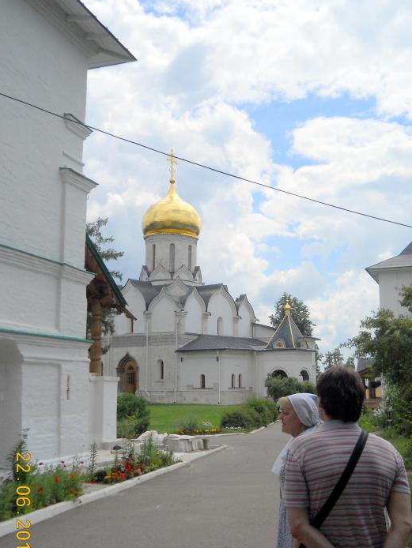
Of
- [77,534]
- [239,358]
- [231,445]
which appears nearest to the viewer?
[77,534]

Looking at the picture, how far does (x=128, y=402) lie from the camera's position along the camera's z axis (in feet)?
73.2

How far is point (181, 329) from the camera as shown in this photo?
48817 millimetres

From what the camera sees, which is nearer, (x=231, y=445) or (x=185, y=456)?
(x=185, y=456)

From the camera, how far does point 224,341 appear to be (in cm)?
4891

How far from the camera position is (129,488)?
37.0 feet

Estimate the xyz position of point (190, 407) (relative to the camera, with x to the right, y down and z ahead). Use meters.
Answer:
(-1.04, 8.76, 42.16)

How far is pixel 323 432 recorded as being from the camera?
3.03 metres

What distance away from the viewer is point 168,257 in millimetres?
51880

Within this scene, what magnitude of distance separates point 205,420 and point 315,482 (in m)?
26.4

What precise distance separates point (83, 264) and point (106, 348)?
92.9 feet

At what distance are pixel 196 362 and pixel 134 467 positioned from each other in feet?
114

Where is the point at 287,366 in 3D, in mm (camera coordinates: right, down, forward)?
(6123, 6985, 48136)

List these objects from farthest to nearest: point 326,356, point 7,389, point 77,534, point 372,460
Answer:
point 326,356 → point 7,389 → point 77,534 → point 372,460

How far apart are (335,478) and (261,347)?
159 ft

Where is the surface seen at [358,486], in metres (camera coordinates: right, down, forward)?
(0.70, 0.97, 2.92)

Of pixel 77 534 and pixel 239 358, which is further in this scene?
pixel 239 358

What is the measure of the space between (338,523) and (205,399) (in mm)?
43944

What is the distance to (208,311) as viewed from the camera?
50.9 m

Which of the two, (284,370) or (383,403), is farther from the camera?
(284,370)

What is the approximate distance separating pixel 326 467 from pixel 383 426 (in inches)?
795

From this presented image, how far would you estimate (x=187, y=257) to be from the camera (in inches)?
2052

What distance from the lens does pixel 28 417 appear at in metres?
11.5
